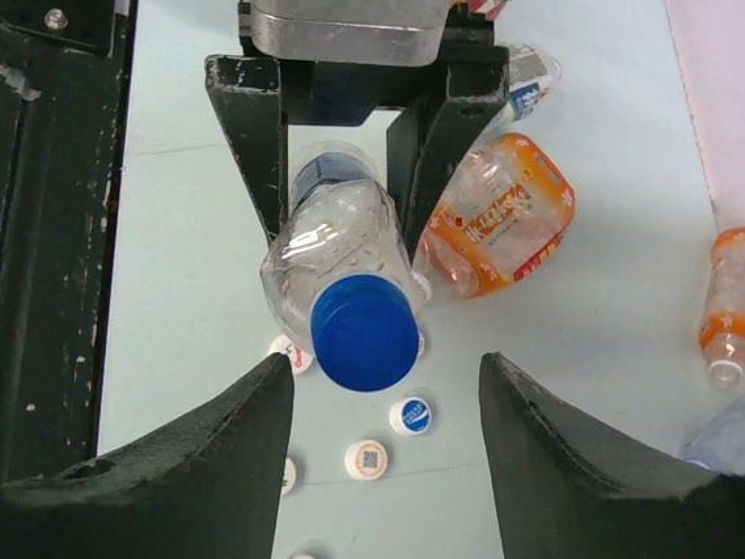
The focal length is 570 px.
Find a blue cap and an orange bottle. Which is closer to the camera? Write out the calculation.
Blue cap: pixel (360, 321), depth ≈ 14.8 cm
Orange bottle: pixel (735, 317), depth ≈ 60.5 cm
Compare the depths: 14.8 < 60.5
Answer: blue cap
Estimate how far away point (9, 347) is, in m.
0.340
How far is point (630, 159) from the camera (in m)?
0.683
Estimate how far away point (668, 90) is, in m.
0.769
